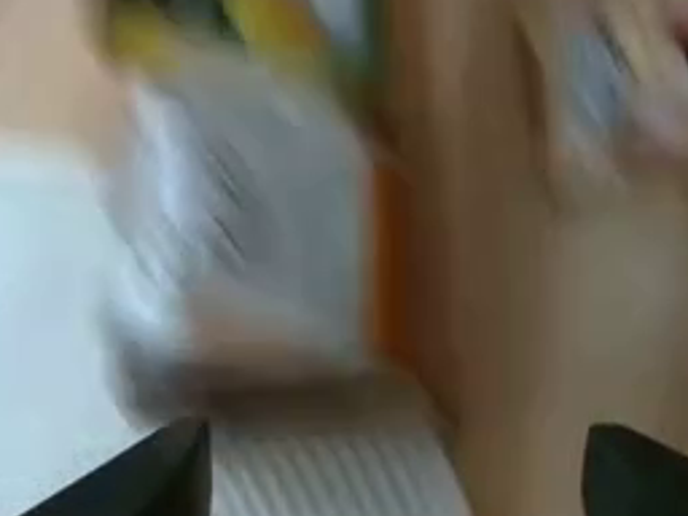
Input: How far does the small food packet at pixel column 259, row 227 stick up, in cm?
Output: 8.0 cm
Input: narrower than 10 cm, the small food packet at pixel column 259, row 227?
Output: Yes
